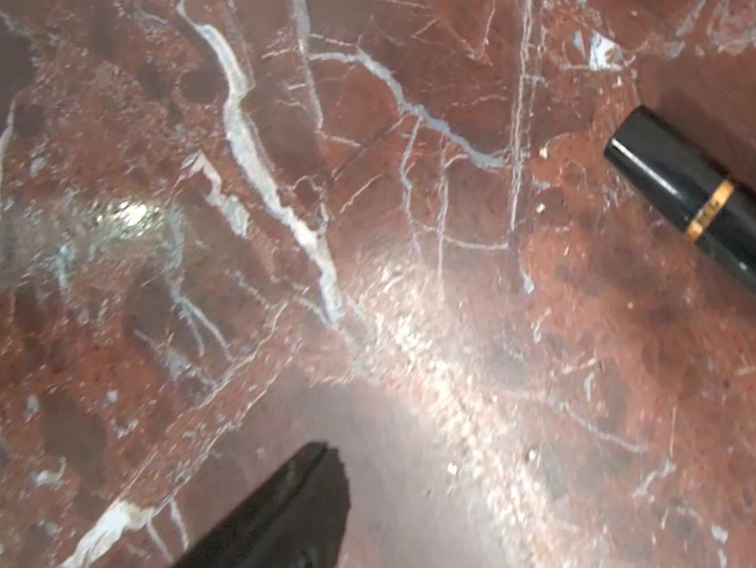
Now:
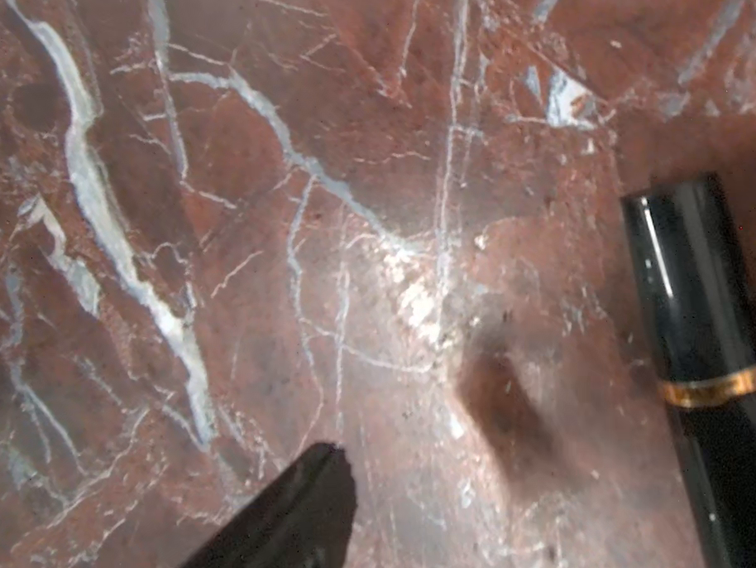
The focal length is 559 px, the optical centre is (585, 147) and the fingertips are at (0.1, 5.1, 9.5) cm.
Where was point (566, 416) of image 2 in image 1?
[608, 266]
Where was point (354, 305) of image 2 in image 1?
[451, 206]
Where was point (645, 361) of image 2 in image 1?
[662, 221]
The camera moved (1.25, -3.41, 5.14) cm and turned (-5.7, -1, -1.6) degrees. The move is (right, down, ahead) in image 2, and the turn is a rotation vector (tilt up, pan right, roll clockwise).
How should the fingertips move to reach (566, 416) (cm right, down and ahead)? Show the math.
In image 1: (608, 266)
Lens distortion: small
Without the rotation = (608, 266) rotated by (5.7, 1, 1.6) degrees = (615, 210)
Parallax in y = 210 - 416 = -206 px
Pixels from centre = 210 - 147 = 63 px
Depth = (focal length * move down - pixels from centre * move ahead) / parallax = (559 * (-3.41) - 63 * 5.14) / (-206) = (-1906.19 - 323.82) / (-206) = -2230.01 / (-206) = 10.8 cm
Right of the camera ~ -0.4 cm
Down from the camera ~ 4.8 cm
Offset = (right, down, depth) - fingertips = (-0.4, 4.8, 10.8) - (0.1, 5.1, 9.5) = (-0.5, -0.3, 1.3) cm
Is that point where the fingertips would close? maybe
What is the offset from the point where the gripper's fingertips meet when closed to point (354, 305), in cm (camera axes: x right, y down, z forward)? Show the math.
In image 1: (451, 206)
Lens distortion: small
Without the rotation = (451, 206) rotated by (5.7, 1, 1.6) degrees = (461, 146)
Parallax in y = 146 - 305 = -159 px
Pixels from centre = 146 - 147 = -1 px
Depth = (focal length * move down - pixels from centre * move ahead) / parallax = (559 * (-3.41) - (-1) * 5.14) / (-159) = (-1906.19 - (-5.14)) / (-159) = -1901.05 / (-159) = 12.0 cm
Right of the camera ~ -4.9 cm
Down from the camera ~ 3.1 cm
Offset = (right, down, depth) - fingertips = (-4.9, 3.1, 12.0) - (0.1, 5.1, 9.5) = (-5.0, -2.0, 2.5) cm
Is that point where the fingertips would close? no
